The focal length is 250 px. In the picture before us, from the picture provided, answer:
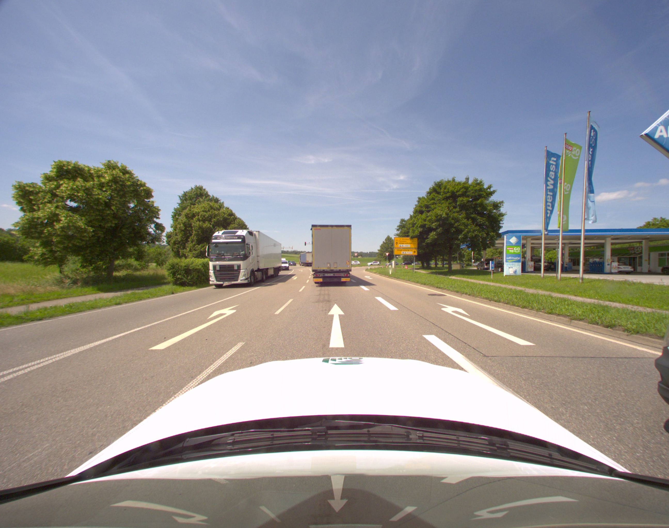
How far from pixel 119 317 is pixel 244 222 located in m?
29.5

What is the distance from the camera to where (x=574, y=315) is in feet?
19.5

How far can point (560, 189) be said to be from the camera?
1670cm

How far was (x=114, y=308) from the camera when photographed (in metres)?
9.35

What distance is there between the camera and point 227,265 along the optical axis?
16526 mm

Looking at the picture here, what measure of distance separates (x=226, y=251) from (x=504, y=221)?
29734 millimetres

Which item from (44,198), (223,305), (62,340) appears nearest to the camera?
(62,340)

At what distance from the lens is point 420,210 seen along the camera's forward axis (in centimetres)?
3091

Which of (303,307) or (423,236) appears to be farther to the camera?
(423,236)

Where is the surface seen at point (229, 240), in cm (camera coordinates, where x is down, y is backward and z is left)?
(-141, -1655, 727)

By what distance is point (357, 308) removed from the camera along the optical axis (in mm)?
8512

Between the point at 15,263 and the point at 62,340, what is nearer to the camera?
the point at 62,340

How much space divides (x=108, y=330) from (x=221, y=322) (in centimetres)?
253

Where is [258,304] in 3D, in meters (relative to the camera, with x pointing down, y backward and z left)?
(1.55, -9.38, 3.04)

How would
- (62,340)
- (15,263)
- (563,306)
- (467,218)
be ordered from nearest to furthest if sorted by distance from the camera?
(62,340) < (563,306) < (467,218) < (15,263)

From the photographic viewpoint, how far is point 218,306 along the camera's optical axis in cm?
909

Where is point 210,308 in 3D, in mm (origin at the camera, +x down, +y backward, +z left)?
(1577, -8631, 4422)

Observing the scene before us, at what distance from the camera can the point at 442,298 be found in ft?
34.9

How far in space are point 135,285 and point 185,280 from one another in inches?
179

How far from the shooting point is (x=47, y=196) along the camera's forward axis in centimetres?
1472

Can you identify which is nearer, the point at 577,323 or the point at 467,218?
the point at 577,323

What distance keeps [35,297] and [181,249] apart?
22.6 meters

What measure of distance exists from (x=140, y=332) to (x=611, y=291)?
55.3ft
